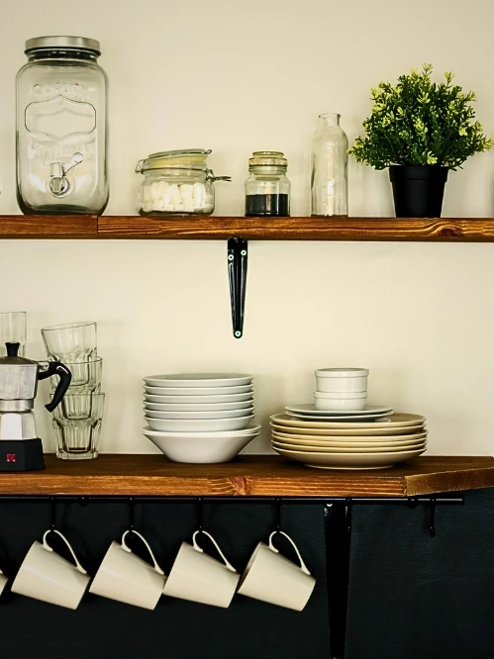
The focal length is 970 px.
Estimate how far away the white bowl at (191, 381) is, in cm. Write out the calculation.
Endpoints: (142, 380), (253, 380)
Real span ≈ 23.0 cm
Apparent span = 253 − 142 = 111 px
Distance = focal length × real span / apparent span = 970 × 23.0 / 111 = 201.0 cm
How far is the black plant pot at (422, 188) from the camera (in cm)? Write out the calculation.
Endpoints: (388, 177), (448, 177)
Real span ≈ 12.4 cm
Apparent span = 448 − 388 = 60 px
Distance = focal length × real span / apparent span = 970 × 12.4 / 60 = 200.5 cm
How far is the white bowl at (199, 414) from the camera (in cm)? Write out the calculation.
Endpoints: (145, 416), (254, 413)
Real span ≈ 22.7 cm
Apparent span = √((254 − 145)² + (416 − 413)²) = 109 px
Distance = focal length × real span / apparent span = 970 × 22.7 / 109 = 202.0 cm
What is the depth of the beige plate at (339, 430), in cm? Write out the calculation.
Endpoints: (271, 428), (426, 429)
Real span ≈ 31.3 cm
Apparent span = √((426 − 271)² + (429 − 428)²) = 155 px
Distance = focal length × real span / apparent span = 970 × 31.3 / 155 = 195.9 cm
